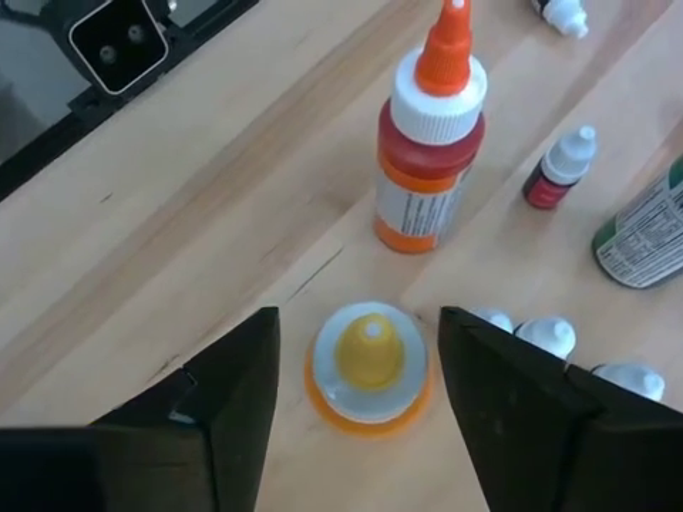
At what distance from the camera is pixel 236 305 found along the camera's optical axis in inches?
8.30

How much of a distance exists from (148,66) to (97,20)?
35 mm

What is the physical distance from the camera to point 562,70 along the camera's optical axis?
0.833ft

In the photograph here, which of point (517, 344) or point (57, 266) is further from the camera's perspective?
point (57, 266)

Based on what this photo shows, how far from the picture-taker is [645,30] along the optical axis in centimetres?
26.2

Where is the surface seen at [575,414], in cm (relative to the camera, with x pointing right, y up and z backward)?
(3.1, -2.1, -6.3)

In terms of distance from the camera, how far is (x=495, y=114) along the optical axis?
0.804 ft

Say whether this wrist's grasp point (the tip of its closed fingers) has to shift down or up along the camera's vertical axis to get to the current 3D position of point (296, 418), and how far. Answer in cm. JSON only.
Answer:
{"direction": "down", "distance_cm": 5.0}

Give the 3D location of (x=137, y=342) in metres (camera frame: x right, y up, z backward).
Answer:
(-0.093, -0.039, -0.206)

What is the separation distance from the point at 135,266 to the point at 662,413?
0.696 feet

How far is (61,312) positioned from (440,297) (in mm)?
176

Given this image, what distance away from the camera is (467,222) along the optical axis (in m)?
0.22

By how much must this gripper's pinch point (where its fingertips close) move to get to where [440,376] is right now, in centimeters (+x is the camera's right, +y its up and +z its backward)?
(3.5, -3.3, -8.6)

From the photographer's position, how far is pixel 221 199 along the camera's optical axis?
0.23m

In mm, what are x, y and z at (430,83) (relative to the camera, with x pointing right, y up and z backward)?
(25, 49, -131)

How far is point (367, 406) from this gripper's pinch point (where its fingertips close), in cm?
1.7

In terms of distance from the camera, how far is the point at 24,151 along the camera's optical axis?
24.7cm

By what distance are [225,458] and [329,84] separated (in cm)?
23.0

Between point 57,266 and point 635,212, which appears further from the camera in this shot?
point 57,266

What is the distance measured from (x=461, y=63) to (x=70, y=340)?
0.20 metres

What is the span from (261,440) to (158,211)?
0.18 m

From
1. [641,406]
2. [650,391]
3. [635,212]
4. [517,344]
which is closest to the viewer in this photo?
[641,406]

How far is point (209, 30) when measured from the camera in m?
0.28

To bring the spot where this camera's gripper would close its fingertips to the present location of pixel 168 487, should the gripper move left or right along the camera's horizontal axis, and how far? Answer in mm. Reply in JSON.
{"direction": "left", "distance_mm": 24}

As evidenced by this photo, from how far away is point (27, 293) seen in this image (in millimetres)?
217

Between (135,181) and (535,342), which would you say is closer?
(535,342)

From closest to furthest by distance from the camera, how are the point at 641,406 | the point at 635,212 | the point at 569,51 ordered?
1. the point at 641,406
2. the point at 635,212
3. the point at 569,51
